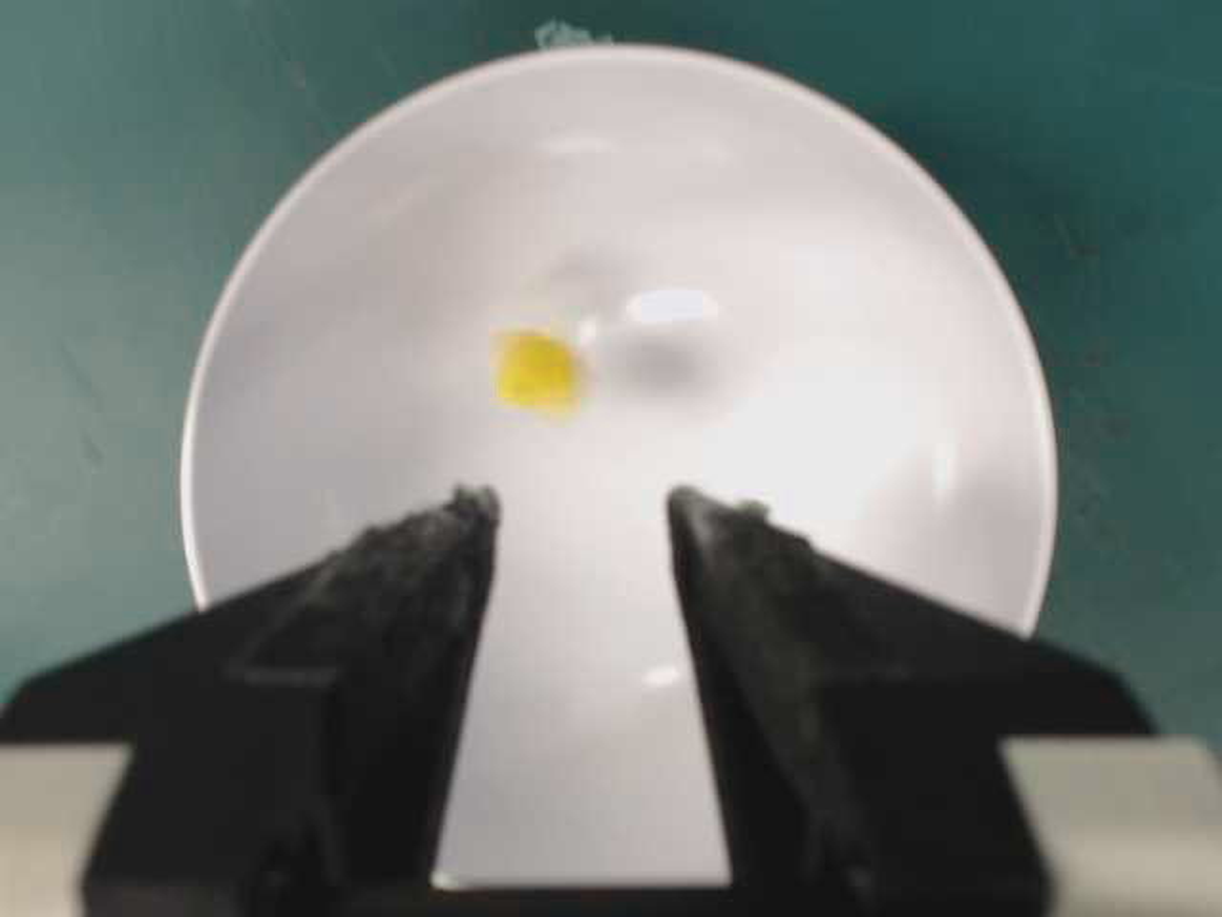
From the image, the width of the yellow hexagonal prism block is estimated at 1.8 cm.
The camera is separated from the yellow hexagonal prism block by 26.6 cm.
